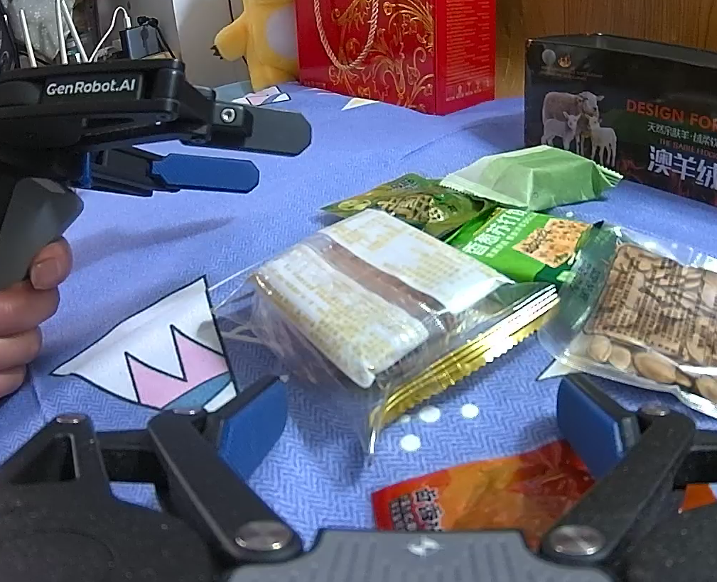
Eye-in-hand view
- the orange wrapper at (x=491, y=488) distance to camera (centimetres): 14
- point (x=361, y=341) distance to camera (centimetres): 16
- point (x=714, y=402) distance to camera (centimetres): 14
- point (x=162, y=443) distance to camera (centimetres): 8
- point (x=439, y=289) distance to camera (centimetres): 18
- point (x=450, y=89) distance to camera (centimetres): 48
